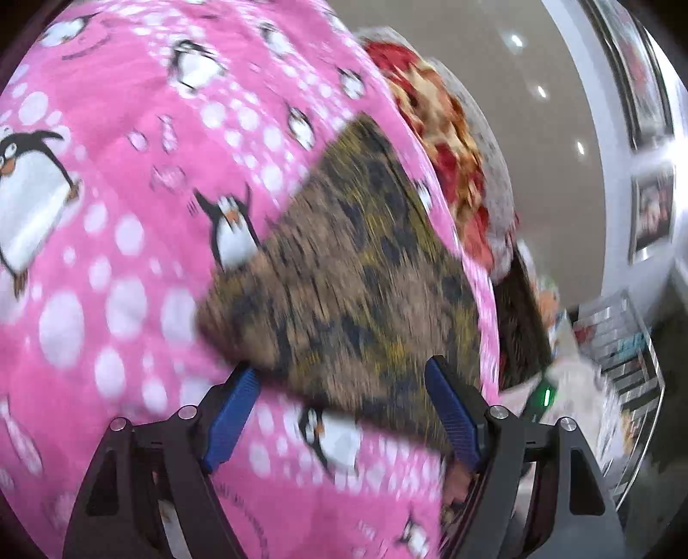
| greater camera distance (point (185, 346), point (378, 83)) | Point (378, 83). |
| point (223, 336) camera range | 99 mm. |
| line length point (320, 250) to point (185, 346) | 95 mm. |
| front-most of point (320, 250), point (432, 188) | Point (320, 250). |
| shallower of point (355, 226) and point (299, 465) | Point (299, 465). |
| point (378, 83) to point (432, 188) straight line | 192 mm. |
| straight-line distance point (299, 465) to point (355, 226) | 165 mm. |
